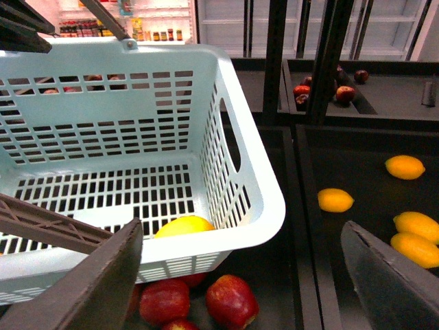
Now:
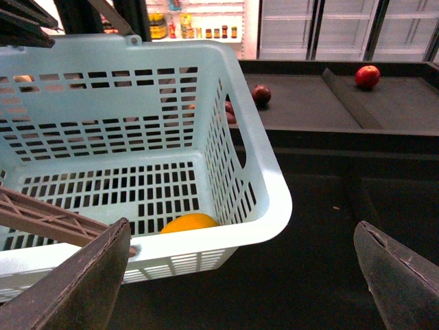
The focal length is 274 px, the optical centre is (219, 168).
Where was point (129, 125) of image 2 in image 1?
[124, 128]
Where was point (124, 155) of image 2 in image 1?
[119, 157]
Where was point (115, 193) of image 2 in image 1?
[110, 196]
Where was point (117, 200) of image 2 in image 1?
[112, 203]
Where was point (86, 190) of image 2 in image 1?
[81, 192]
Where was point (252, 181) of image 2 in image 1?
[246, 185]
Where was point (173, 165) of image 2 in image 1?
[168, 167]
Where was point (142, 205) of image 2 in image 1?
[137, 208]
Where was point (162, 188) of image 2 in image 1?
[157, 191]
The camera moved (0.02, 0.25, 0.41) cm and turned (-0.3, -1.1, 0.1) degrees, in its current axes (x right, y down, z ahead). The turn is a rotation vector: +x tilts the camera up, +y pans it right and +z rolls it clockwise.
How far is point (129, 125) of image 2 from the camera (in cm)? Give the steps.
Match in image 1: (124, 128)
Lens distortion: small
Corrected for the turn = (124, 128) rotated by (0.3, 1.1, -0.1) degrees = (130, 127)
Disparity in y = 127 − 125 = 2 px, too small to triangulate
Depth ≈ 43.1 cm
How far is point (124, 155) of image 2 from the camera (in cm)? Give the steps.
Match in image 1: (119, 157)
Lens distortion: small
Corrected for the turn = (119, 157) rotated by (0.3, 1.1, -0.1) degrees = (125, 156)
Disparity in x = 125 − 124 = 1 px, too small to triangulate
Depth ≈ 47.1 cm
